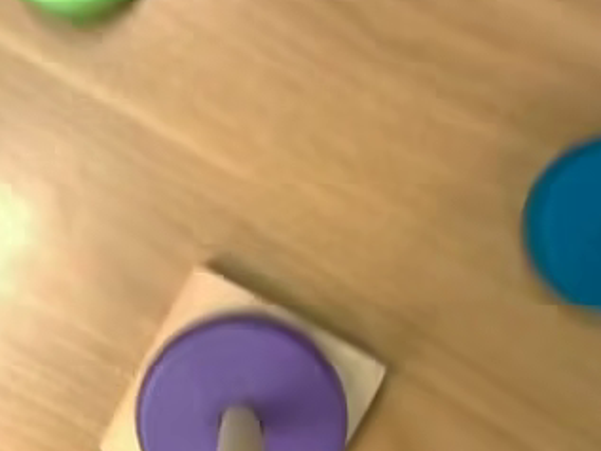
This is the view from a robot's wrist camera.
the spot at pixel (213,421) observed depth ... 10.2 inches.
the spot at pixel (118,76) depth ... 11.6 inches.
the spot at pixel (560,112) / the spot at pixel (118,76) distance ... 6.9 inches.
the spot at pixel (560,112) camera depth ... 12.1 inches.
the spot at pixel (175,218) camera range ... 11.7 inches.
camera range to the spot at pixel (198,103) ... 11.7 inches.
